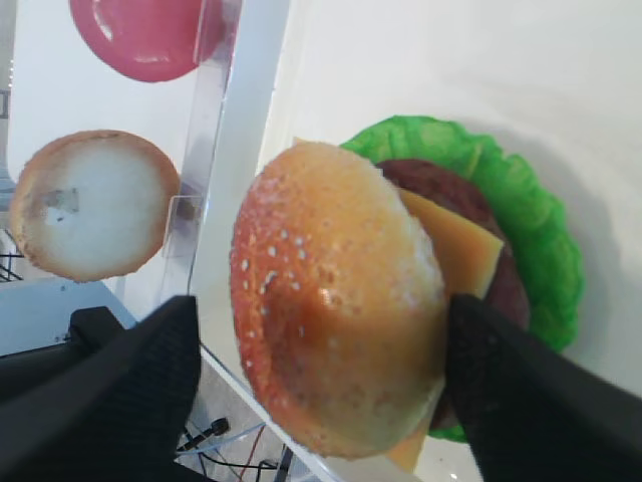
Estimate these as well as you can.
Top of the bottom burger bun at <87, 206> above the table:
10 centimeters.
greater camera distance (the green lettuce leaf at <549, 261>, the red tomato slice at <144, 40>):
The red tomato slice.
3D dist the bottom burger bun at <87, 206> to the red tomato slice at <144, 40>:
10 centimeters.
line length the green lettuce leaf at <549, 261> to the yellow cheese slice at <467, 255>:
3 centimeters.
